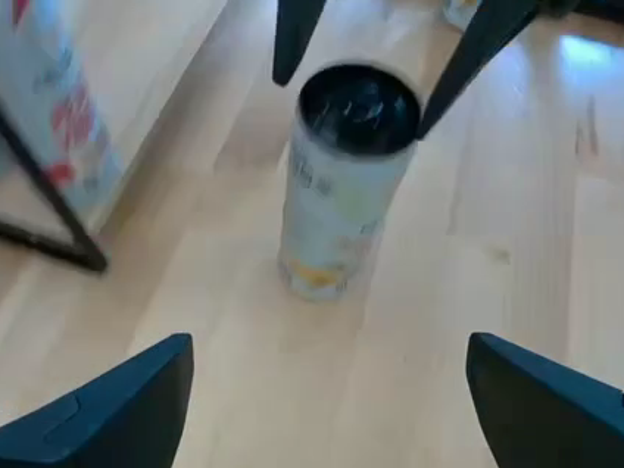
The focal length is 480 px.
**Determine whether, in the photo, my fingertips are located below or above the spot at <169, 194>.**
Below.

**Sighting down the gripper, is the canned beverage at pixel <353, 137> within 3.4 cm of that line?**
No.

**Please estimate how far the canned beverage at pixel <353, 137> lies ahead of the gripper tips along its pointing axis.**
Roughly 4.3 in.

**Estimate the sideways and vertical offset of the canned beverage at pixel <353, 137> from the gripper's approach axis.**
Right 0.8 in, up 1.6 in.

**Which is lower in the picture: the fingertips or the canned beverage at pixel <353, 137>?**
The fingertips.

